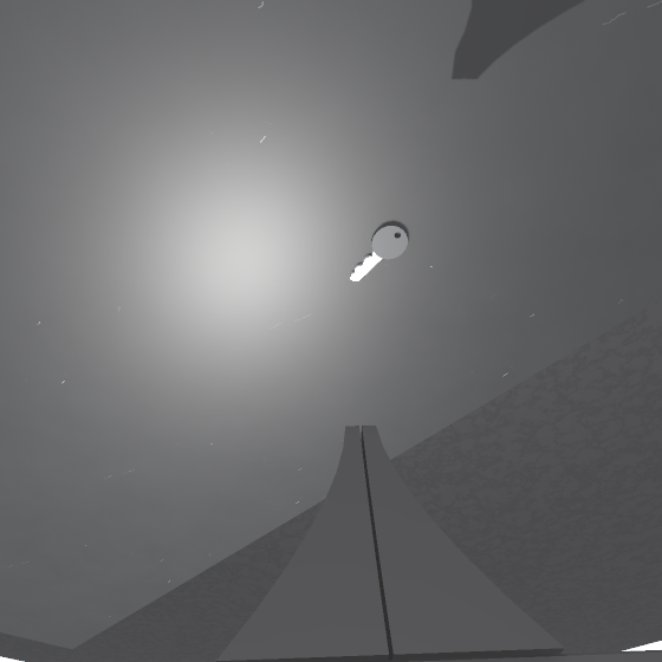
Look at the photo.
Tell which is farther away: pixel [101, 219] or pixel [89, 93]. Pixel [101, 219]
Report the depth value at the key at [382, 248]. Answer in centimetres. ~25.4 cm
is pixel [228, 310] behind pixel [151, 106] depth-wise Yes
